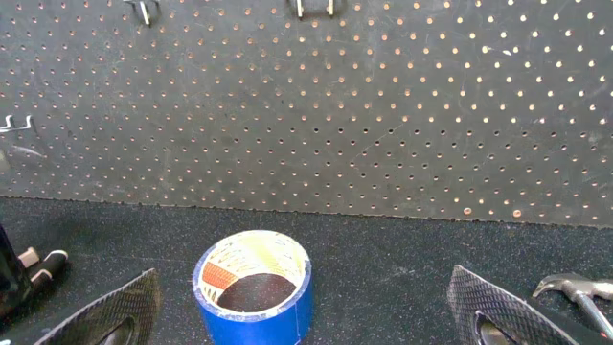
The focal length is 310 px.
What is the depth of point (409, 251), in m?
0.32
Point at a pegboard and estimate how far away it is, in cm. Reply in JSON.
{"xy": [395, 108], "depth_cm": 30.8}
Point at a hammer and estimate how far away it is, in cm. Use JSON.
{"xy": [579, 287], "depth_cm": 25.5}
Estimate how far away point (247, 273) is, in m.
0.29
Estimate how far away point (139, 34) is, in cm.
31.6
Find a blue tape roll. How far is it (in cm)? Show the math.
Pixel: (275, 326)
Edge pixels: (193, 287), (312, 287)
Size in the image = 312 - 193 = 119 px
Actual size ~ 8.6 cm
Depth = focal length * actual size / size in the image = 310 * 8.6 / 119 = 22.4 cm
